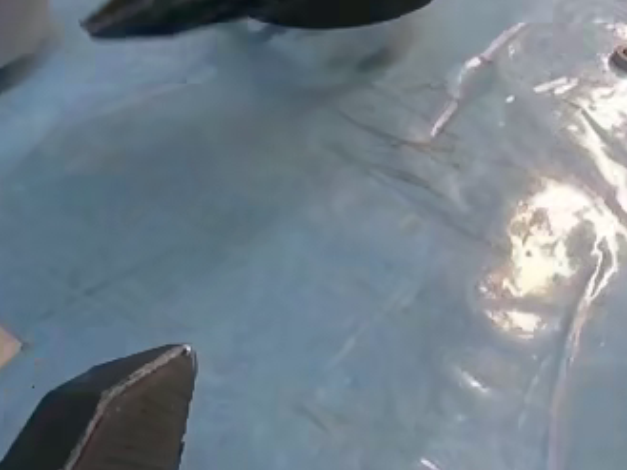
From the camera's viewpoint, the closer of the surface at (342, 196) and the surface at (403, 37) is the surface at (342, 196).
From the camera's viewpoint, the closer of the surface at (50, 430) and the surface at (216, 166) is the surface at (50, 430).
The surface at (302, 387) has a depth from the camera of 173 mm.
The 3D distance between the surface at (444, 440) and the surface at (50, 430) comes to 113 mm.
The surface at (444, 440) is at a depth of 167 mm.
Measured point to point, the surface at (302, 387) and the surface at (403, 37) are 187 mm apart.
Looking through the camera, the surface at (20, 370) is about 167 mm away.
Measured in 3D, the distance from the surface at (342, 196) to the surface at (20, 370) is 104 mm.
